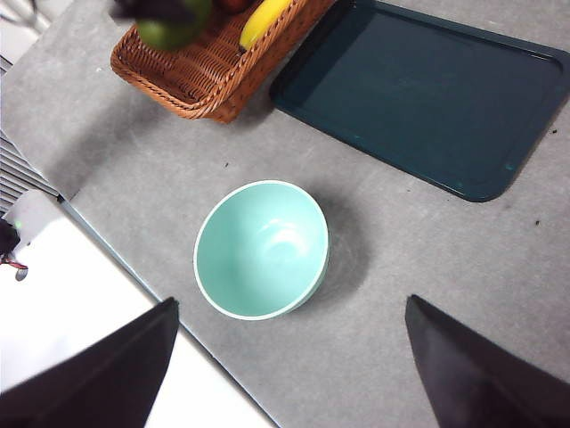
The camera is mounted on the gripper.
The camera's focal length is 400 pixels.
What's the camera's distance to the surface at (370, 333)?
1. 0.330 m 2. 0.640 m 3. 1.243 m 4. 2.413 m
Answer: 1. 0.330 m
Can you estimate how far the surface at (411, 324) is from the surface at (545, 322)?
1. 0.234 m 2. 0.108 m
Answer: 1. 0.234 m
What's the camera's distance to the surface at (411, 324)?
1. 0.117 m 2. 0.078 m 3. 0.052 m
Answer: 1. 0.117 m
